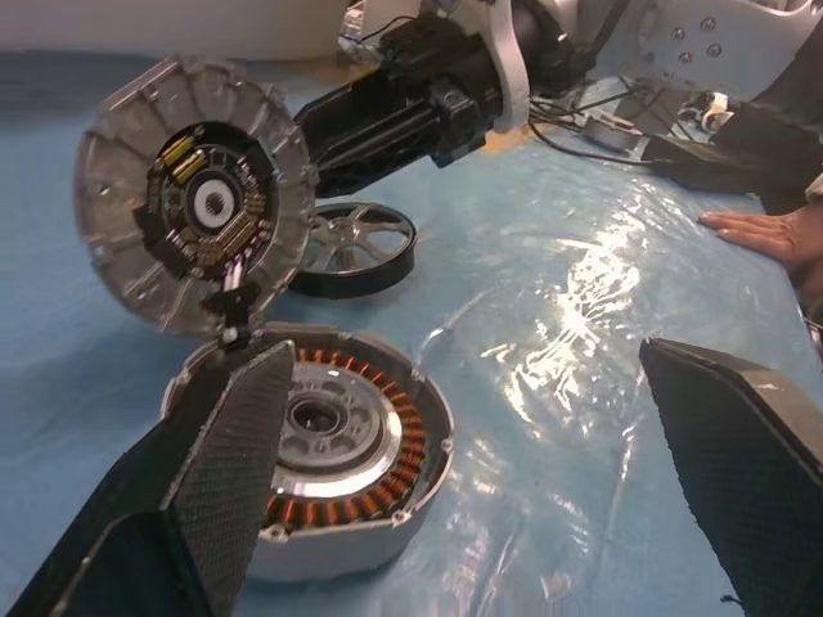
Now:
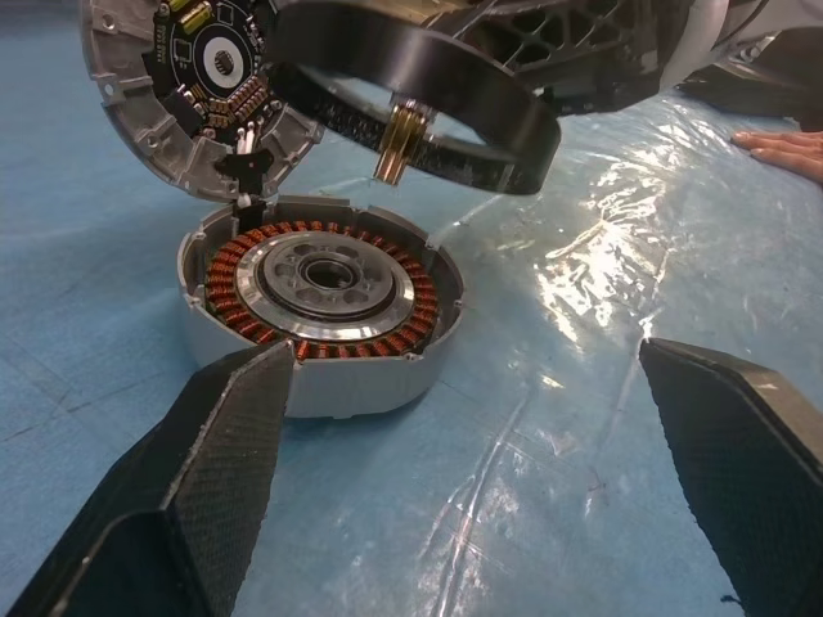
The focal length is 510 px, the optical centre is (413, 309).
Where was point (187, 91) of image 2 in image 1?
[176, 236]
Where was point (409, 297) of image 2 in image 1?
[396, 435]
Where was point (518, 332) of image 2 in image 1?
[504, 453]
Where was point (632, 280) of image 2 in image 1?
[612, 384]
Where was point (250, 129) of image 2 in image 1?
[237, 262]
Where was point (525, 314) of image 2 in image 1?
[510, 431]
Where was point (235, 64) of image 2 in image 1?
[226, 203]
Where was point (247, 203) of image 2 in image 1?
[233, 337]
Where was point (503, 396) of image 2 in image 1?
[491, 531]
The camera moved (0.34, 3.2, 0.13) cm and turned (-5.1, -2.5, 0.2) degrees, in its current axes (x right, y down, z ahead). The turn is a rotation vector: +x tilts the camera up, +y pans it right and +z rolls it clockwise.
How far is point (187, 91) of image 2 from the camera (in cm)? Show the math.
Same point in image 1: (176, 236)
Lens distortion: small
Corrected for the turn = (176, 236) rotated by (5.1, 2.5, -0.2) degrees = (199, 192)
Disparity in y = 192 - 91 = 101 px
Pixels from centre = 192 - 309 = -117 px
Depth = (focal length * move down - pixels from centre * move ahead) / disparity = (510 * 3.2 - (-117) * 0.13) / 101 = (1632 - (-15.21)) / 101 = 1647.21 / 101 = 16.3 cm
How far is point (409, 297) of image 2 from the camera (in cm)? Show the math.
Same point in image 1: (396, 435)
Lens distortion: small
Corrected for the turn = (396, 435) rotated by (5.1, 2.5, -0.2) degrees = (419, 388)
Disparity in y = 388 - 297 = 91 px
Pixels from centre = 388 - 309 = 79 px
Depth = (focal length * move down - pixels from centre * move ahead) / disparity = (510 * 3.2 - 79 * 0.13) / 91 = (1632 - 10.27) / 91 = 1621.73 / 91 = 17.8 cm
